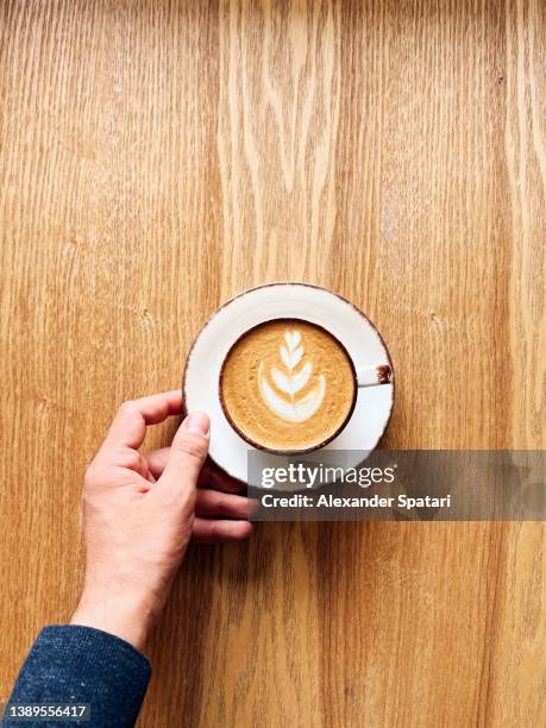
Prompt: What depth does the camera see the coffee crema at in cm? Use a full sentence.
Response: Along the camera's viewing axis, the coffee crema is 80.1 cm out.

Prompt: If I'm looking through this camera, how far away is the white saucer in cm? Use a full sentence.
Response: The white saucer has a depth from the camera of 82.7 cm.

Prompt: How far does the camera sit from the spot at column 60, row 136 in cm? Use a full sentence.
Response: Judging by eye, the spot at column 60, row 136 is 85.9 cm from the camera.

Prompt: Tell me the distance from the viewpoint to the spot at column 466, row 591. Measure in cm. Use a full sentence.
Response: In camera coordinates, the spot at column 466, row 591 has a depth of 84.5 cm.

Prompt: In this picture, how far from the camera is the spot at column 476, row 30 in cm? Use a full sentence.
Response: The spot at column 476, row 30 has a depth from the camera of 86.6 cm.

